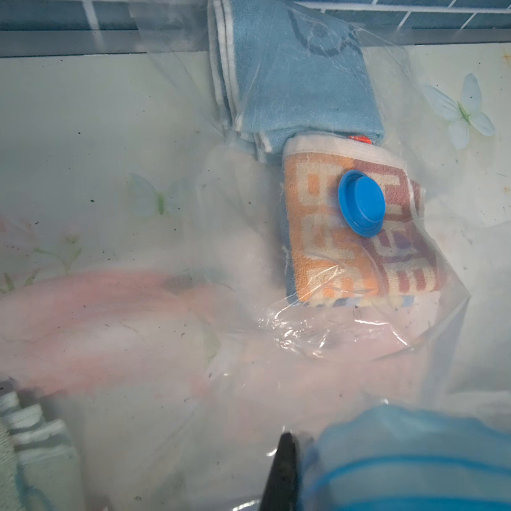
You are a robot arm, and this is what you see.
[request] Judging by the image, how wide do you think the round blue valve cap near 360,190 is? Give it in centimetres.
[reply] Something like 3.9cm.
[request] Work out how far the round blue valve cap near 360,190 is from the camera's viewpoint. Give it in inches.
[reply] Depth: 9.2in.
